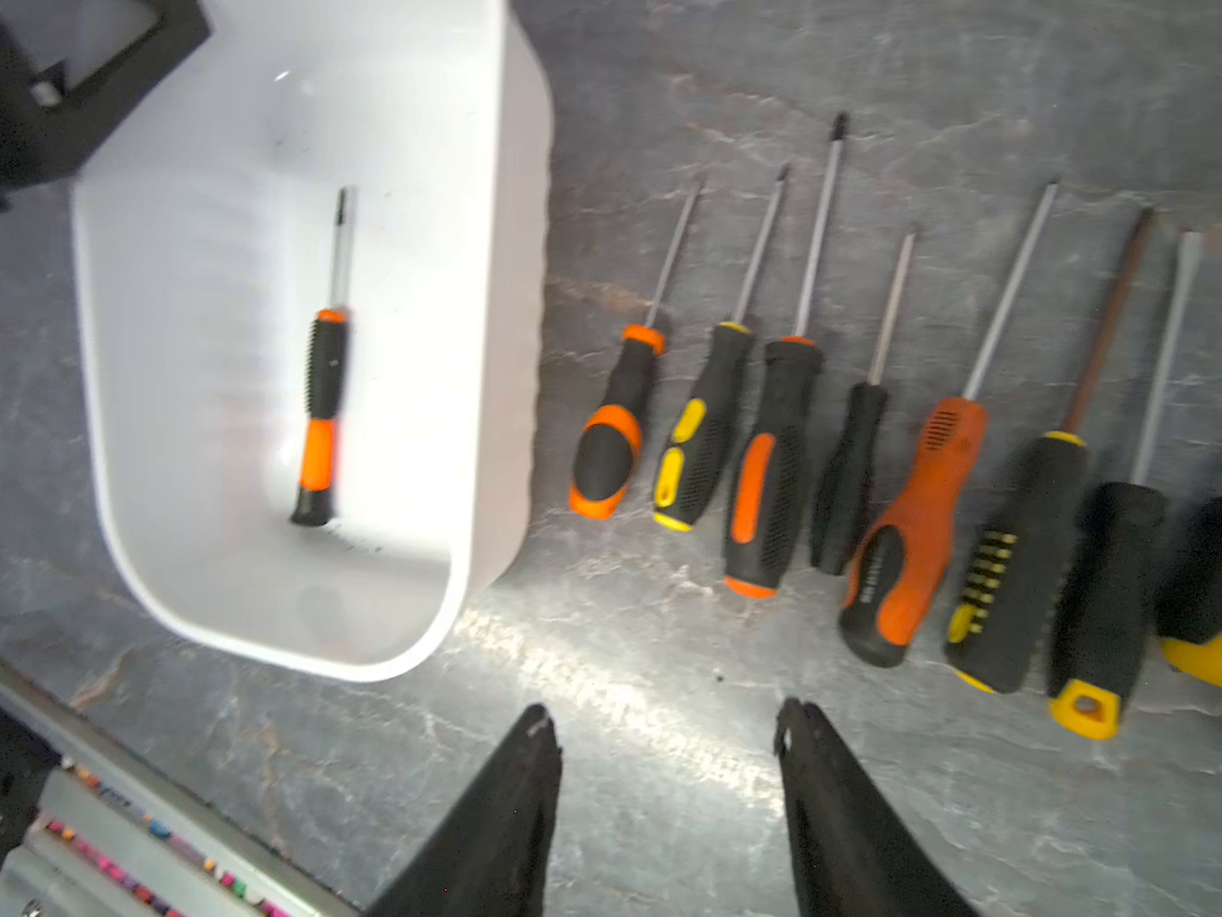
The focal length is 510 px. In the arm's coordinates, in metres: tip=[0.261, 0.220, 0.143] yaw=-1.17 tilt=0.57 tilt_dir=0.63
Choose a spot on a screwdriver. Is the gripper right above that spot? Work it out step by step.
Screwdriver: at (322, 411)
Where the gripper would land: (710, 602)
Offset right in the image: about -0.180 m
Offset up in the image: about 0.077 m
Image right, in the arm's axes = (cos(yaw), sin(yaw)) = (cos(-1.17), sin(-1.17)) = (0.390, -0.921)
Image up, in the arm's axes = (-sin(yaw), cos(yaw)) = (0.921, 0.390)
Move = offset right * image right + offset up * image up = -0.180 * (0.390, -0.921) + 0.077 * (0.921, 0.390) = (0.001, 0.196) m
Target = tip + move = (0.261, 0.220) + (0.001, 0.196) = (0.262, 0.416) m
Distance to move = sqrt(0.001^2 + 0.196^2) = 0.196 m
Lined up (within 0.02 m)? 0.196 >= 0.02, so no
